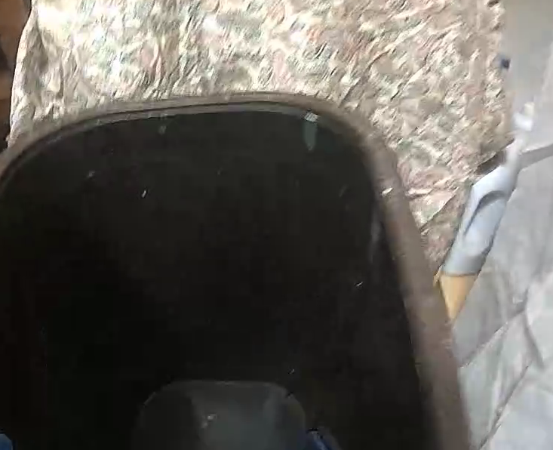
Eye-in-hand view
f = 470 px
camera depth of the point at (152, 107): 27 cm
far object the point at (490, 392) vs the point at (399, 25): The point at (399, 25)
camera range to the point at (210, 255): 33 cm
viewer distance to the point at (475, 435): 38 cm
